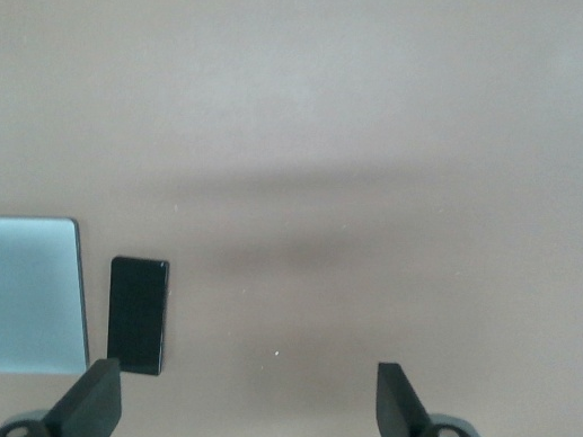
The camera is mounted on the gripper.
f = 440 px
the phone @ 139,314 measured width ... 7.5 centimetres
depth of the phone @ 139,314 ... 56.6 centimetres
